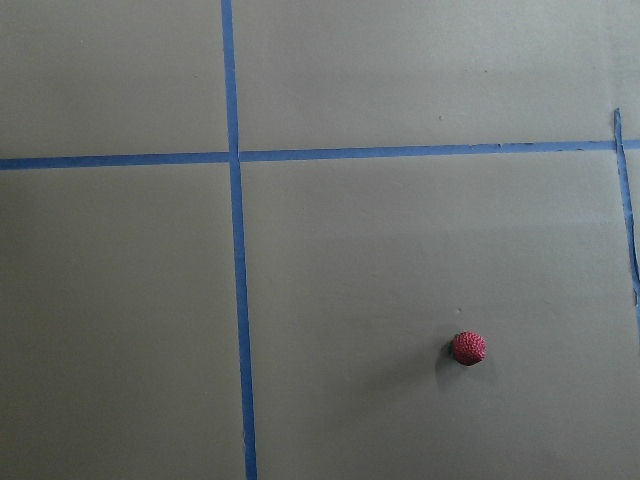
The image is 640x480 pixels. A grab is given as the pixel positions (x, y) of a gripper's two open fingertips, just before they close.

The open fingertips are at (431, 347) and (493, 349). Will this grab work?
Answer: Yes

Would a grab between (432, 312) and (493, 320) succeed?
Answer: No

